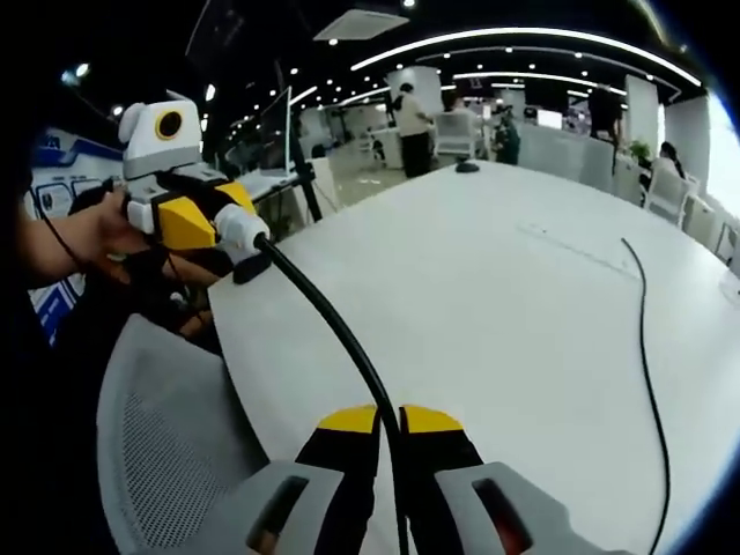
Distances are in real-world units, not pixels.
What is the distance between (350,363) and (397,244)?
27.1 centimetres

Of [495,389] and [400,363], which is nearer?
[495,389]

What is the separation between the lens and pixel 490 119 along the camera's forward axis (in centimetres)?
266.5

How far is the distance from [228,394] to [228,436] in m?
0.072

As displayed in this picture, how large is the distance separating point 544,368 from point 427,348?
14.2cm

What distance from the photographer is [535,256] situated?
37.6 centimetres

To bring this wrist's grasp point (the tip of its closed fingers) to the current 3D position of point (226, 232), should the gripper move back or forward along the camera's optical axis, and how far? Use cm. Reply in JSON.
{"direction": "back", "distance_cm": 1.9}

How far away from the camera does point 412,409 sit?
98 mm

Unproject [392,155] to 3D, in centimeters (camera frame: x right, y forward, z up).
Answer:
(20.9, 385.1, 230.8)

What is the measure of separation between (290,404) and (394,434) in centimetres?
19.7

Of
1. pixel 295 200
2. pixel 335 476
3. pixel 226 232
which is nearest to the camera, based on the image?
pixel 335 476

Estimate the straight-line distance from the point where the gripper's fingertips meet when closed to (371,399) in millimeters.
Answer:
126

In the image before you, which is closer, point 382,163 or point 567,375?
point 567,375

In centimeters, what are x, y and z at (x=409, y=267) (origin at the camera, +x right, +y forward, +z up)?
(4.9, 40.7, 3.3)

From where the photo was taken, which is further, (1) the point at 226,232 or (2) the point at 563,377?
(2) the point at 563,377

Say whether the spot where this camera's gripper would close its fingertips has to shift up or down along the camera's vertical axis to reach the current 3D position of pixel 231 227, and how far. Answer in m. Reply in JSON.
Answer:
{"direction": "up", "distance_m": 0.093}

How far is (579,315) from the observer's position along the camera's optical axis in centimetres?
25.8

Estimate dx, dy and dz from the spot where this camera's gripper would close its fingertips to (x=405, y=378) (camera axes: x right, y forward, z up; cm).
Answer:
(2.3, 12.6, -3.7)

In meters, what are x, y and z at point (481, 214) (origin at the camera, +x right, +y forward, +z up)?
(0.239, 0.527, 0.172)

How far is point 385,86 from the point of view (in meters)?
4.473

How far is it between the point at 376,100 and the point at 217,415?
21.178ft

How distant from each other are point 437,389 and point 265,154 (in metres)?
0.818

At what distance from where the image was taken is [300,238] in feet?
1.902

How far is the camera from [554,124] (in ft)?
6.865

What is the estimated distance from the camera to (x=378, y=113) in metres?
4.559

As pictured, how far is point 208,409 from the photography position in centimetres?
21.2

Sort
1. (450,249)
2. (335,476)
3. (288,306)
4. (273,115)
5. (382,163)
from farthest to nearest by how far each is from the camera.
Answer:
(382,163) → (273,115) → (450,249) → (288,306) → (335,476)
